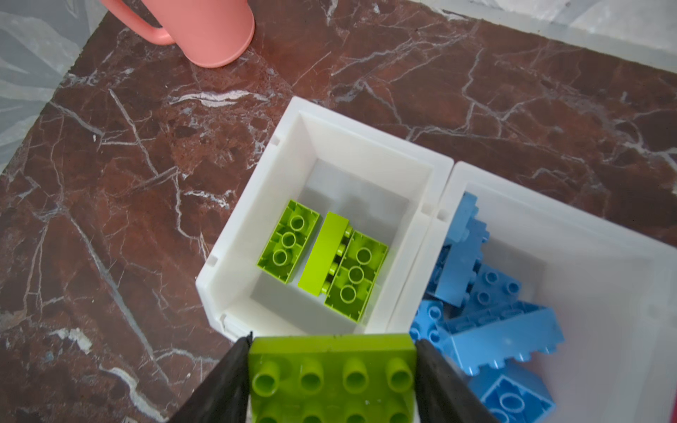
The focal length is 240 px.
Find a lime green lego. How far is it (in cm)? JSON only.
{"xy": [344, 378], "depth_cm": 7.9}
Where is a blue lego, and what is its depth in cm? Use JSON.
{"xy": [506, 331], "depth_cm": 14.7}
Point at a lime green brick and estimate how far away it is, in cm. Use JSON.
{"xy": [332, 240], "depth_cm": 19.8}
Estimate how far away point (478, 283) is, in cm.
18.6
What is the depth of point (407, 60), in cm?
25.6
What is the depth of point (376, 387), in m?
0.083
